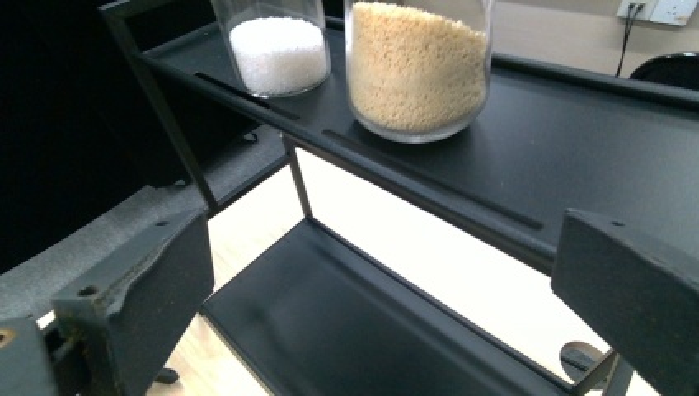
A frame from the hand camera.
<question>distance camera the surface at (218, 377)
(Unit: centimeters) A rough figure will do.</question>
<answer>38 cm</answer>
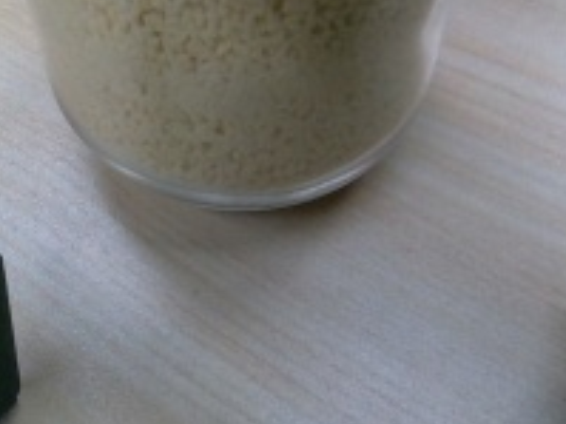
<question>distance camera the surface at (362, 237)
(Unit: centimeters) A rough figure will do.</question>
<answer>13 cm</answer>
